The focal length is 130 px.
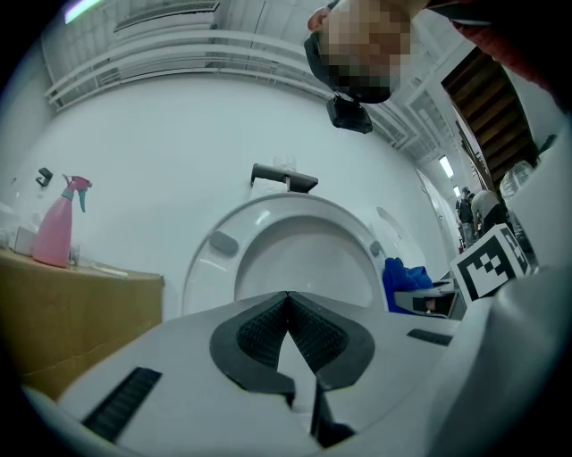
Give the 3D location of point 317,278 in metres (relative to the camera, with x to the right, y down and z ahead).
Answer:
(0.050, 0.080, 0.202)

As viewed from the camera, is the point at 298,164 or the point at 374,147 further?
the point at 374,147

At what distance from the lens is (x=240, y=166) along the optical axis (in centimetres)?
59.2

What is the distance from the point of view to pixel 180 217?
423 millimetres

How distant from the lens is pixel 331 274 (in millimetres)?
210

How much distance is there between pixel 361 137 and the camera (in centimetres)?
135.1

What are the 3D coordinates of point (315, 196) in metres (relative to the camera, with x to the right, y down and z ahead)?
(0.061, -0.062, 0.265)

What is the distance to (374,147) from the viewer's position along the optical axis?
4.565 ft

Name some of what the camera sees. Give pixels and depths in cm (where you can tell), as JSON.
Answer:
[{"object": "pink spray bottle", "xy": [58, 223]}, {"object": "seat", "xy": [214, 258], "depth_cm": 15.7}]

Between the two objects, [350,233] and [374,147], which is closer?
[350,233]

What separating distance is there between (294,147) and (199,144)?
54.8cm

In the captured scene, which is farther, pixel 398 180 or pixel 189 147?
pixel 398 180

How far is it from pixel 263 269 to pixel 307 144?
3.099 feet

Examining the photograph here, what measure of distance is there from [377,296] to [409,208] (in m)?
1.568

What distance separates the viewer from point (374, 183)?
1.003m

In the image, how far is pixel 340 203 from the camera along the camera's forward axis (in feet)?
2.412

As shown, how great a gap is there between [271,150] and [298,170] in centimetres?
19.5

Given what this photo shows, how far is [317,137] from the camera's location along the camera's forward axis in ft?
3.093
